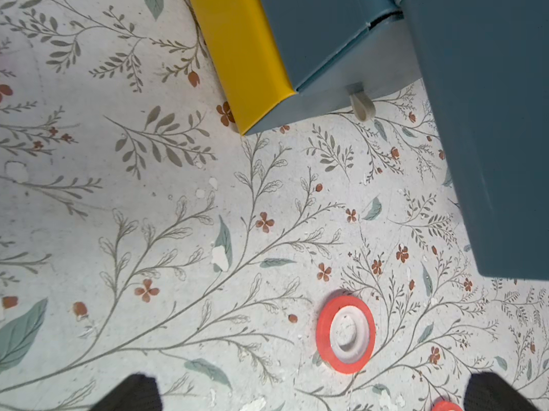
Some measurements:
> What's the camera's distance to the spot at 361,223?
About 29.4 centimetres.
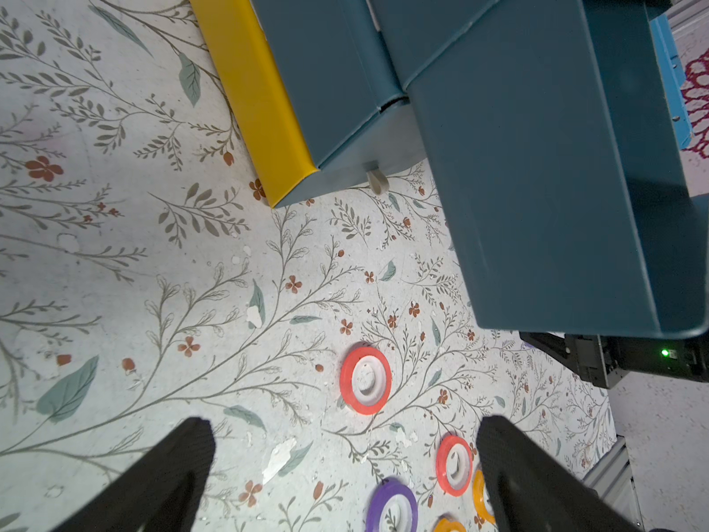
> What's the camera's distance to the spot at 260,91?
About 19.6 centimetres.
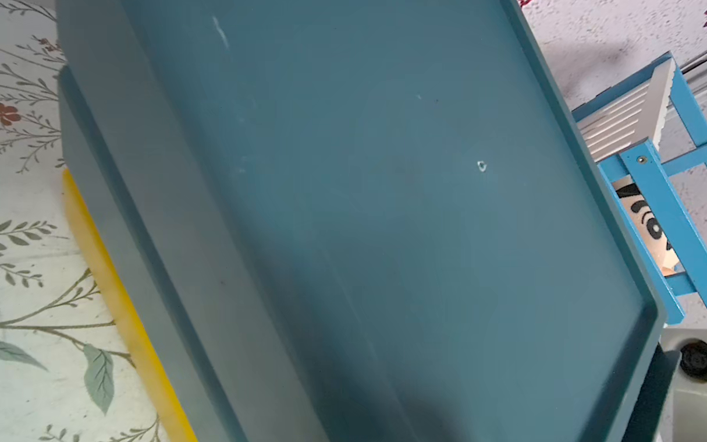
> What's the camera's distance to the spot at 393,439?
About 7.4 centimetres.
